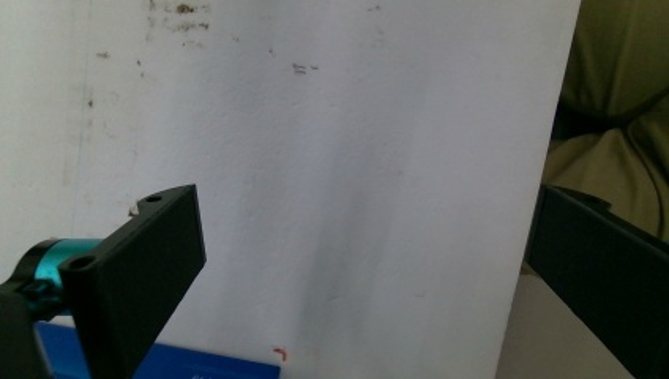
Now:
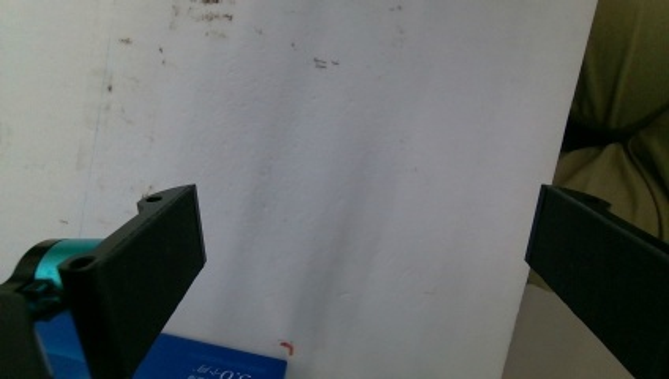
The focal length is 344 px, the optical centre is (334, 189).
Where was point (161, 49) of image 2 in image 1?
[139, 62]
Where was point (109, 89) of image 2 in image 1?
[90, 104]
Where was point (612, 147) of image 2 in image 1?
[611, 133]
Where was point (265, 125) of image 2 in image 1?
[247, 134]
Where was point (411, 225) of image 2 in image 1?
[398, 228]
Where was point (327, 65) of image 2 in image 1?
[306, 70]
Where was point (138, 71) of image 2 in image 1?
[117, 85]
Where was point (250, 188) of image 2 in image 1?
[235, 198]
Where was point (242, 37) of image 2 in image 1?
[219, 45]
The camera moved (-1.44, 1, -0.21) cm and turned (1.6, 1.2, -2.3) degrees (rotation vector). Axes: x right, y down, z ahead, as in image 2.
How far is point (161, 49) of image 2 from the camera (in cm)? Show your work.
In image 1: (139, 62)
Lens distortion: small
Without the rotation = (139, 62) rotated by (-1.6, -1.2, 2.3) degrees = (137, 64)
Disparity in x = 137 - 161 = -24 px
Pixels from centre = 137 - 334 = -197 px
Depth = (focal length * move right - pixels from centre * move ahead) / disparity = (344 * (-1.44) - (-197) * (-0.21)) / (-24) = (-495.36 - 41.37) / (-24) = -536.73 / (-24) = 22.4 cm
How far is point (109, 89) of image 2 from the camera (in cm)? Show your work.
In image 1: (90, 104)
Lens distortion: small
Without the rotation = (90, 104) rotated by (-1.6, -1.2, 2.3) degrees = (84, 103)
Disparity in x = 84 - 109 = -25 px
Pixels from centre = 84 - 334 = -250 px
Depth = (focal length * move right - pixels from centre * move ahead) / disparity = (344 * (-1.44) - (-250) * (-0.21)) / (-25) = (-495.36 - 52.5) / (-25) = -547.86 / (-25) = 21.9 cm
